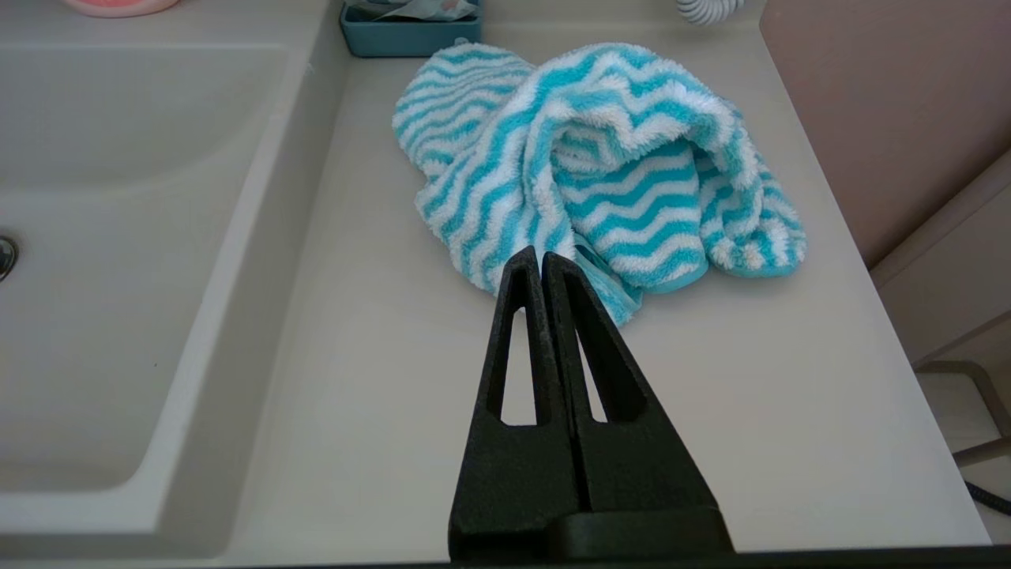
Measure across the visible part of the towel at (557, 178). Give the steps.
Physical span ≈ 18.3 cm
Opposite edges: (423, 219), (743, 123)
Span in pixels = √((743 - 423)² + (219 - 123)²) = 334 px
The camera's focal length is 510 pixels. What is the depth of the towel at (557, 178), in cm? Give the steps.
Depth = focal length × physical span / span in pixels = 510 × 18.3 / 334 = 27.9 cm
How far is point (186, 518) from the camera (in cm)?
21.7
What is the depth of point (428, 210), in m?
0.31
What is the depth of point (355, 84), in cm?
40.7
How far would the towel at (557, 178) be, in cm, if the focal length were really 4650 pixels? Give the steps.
Depth = focal length × physical span / span in pixels = 4650 × 18.3 / 334 = 254.8 cm
